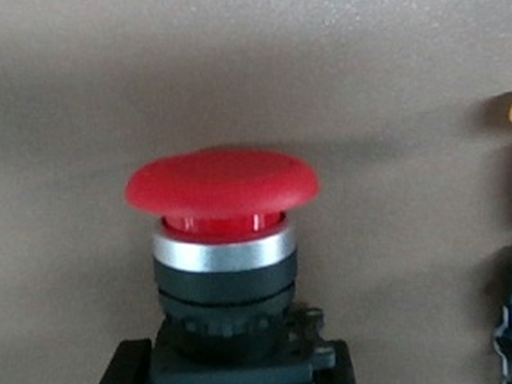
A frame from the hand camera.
real length of the red-capped button near (x=220, y=193) (millimetres)? Number only.
Answer:
36
